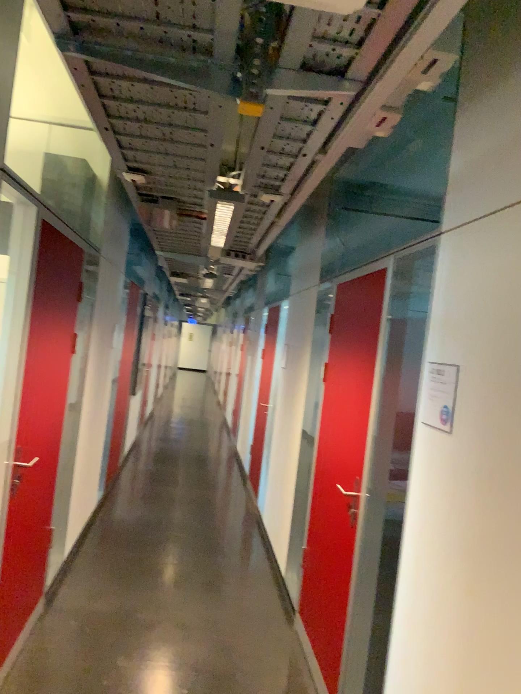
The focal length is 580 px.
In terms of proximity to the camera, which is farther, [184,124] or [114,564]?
[114,564]

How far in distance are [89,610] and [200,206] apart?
2.40 meters

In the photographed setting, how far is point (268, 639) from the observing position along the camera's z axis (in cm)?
326

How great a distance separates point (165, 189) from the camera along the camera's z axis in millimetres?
2625

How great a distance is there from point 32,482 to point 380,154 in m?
3.08

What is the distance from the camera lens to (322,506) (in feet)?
9.66

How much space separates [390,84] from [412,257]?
0.99 m

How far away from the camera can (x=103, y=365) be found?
4.66m

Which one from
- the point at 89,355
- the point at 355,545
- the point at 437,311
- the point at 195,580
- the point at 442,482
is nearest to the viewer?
the point at 442,482

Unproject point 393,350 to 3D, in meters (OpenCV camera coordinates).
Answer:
(0.58, 0.04, 2.52)

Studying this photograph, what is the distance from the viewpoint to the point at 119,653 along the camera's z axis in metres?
2.97

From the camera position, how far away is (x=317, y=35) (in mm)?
1188

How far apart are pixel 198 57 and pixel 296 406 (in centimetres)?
310

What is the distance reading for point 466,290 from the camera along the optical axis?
1733 millimetres

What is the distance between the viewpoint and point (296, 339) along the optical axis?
4.41 meters

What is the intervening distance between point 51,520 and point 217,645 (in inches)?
46.7

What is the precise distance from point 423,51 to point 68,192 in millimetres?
2910

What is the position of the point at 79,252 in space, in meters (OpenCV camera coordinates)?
(-0.92, -0.44, 2.93)

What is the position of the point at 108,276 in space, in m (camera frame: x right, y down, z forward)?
(-1.13, -0.47, 4.33)

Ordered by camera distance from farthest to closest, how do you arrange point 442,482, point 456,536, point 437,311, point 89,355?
point 89,355
point 437,311
point 442,482
point 456,536

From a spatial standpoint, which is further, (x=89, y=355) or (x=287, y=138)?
(x=89, y=355)

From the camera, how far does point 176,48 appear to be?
1.28m

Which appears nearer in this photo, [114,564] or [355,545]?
[355,545]
